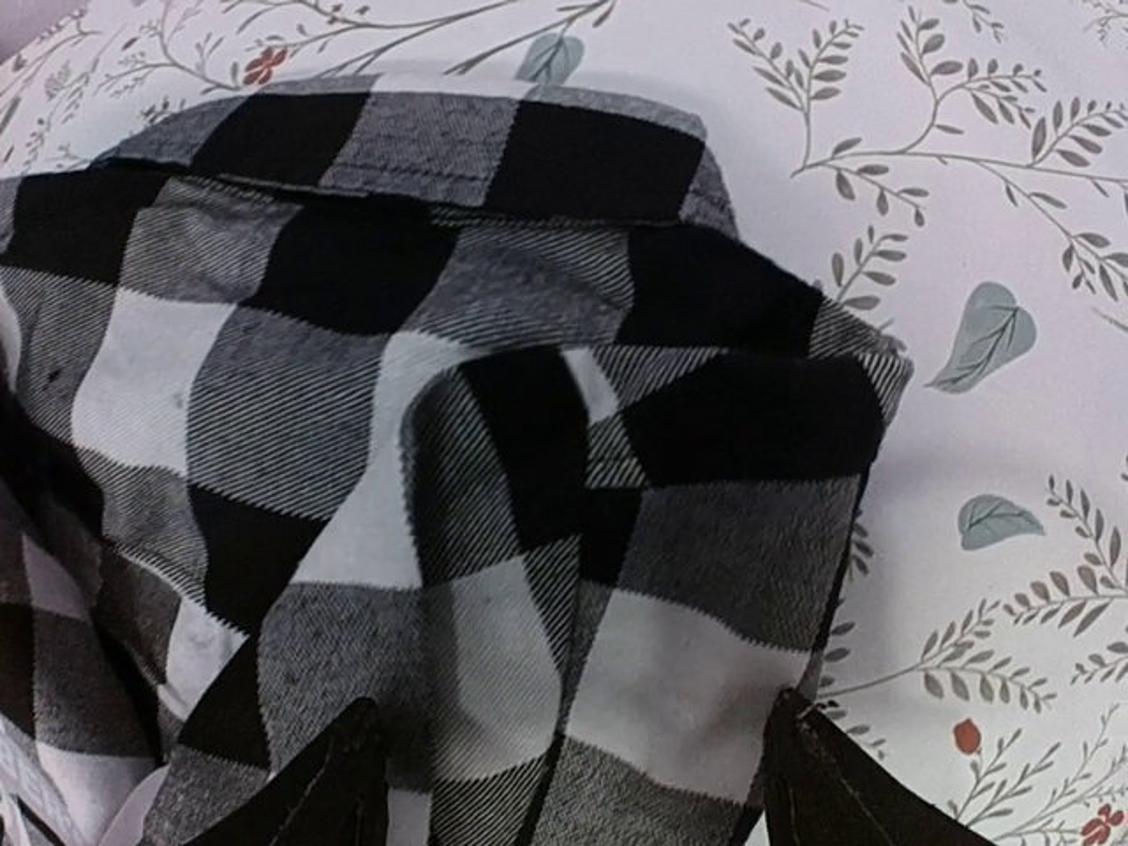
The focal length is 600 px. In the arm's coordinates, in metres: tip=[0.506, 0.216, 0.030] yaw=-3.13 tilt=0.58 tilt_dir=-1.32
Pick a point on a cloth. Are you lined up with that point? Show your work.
Cloth: pixel (432, 457)
Where the gripper would land: (582, 708)
Error right in the image ~ -0.022 m
Error up in the image ~ 0.046 m
Image right, in the arm's axes = (cos(yaw), sin(yaw)) = (cos(-3.13), sin(-3.13)) = (-1.000, -0.012)
Image up, in the arm's axes = (-sin(yaw), cos(yaw)) = (0.012, -1.000)
Move = error right * image right + error up * image up = -0.022 * (-1.000, -0.012) + 0.046 * (0.012, -1.000) = (0.023, -0.046) m
Target = tip + move = (0.506, 0.216) + (0.023, -0.046) = (0.529, 0.170) m
Distance to move = sqrt(0.023**2 + (-0.046)**2) = 0.051 m
Lined up (within 0.02 m)? 0.051 >= 0.02, so no
